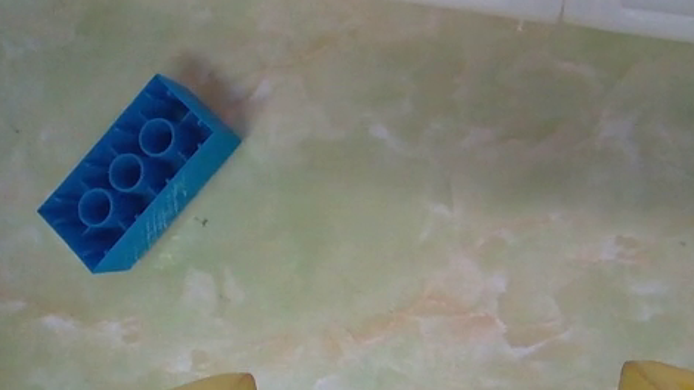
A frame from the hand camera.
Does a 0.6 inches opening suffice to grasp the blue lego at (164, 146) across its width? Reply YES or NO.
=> NO
